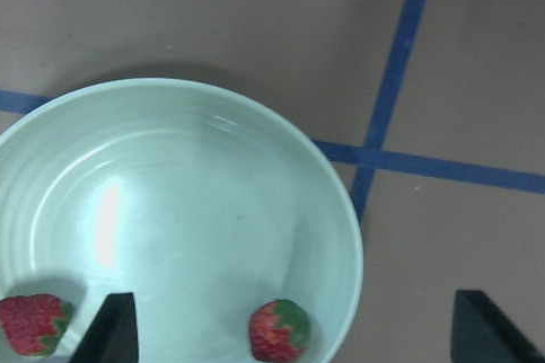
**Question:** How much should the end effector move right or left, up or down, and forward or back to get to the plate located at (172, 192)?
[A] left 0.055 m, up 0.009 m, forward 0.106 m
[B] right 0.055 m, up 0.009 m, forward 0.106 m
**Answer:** [A] left 0.055 m, up 0.009 m, forward 0.106 m

